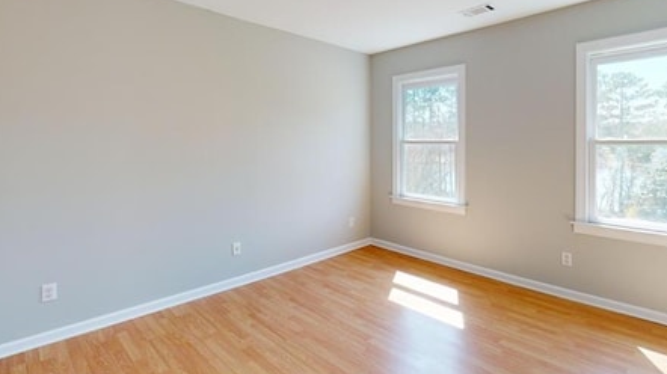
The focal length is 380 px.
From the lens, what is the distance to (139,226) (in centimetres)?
308

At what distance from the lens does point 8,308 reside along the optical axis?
8.43 ft

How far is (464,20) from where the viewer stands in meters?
3.52

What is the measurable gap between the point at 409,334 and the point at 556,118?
2.23m

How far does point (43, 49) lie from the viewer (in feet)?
8.50

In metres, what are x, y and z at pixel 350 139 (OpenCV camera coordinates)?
(0.23, -0.60, 4.76)

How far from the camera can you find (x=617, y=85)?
115 inches

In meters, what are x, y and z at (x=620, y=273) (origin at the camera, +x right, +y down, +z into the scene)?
(2.30, 0.69, 2.95)

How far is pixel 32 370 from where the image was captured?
240cm

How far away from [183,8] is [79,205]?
69.3 inches

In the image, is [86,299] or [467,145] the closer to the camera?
[86,299]

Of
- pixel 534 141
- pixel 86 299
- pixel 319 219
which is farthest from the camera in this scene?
pixel 319 219

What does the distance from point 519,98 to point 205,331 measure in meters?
3.33

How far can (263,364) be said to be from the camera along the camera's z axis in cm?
242

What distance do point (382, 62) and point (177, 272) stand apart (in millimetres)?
3343

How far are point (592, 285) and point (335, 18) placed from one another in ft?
10.7

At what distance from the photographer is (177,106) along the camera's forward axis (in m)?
3.22

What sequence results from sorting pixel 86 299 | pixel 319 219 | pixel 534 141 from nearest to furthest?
pixel 86 299
pixel 534 141
pixel 319 219

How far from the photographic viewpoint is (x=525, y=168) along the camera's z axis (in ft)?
11.4

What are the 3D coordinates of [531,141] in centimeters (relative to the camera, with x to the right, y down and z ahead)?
(183, -43, 342)

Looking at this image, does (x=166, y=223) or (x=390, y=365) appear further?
(x=166, y=223)

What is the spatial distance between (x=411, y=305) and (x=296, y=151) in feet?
6.51

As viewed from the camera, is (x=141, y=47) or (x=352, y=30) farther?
(x=352, y=30)
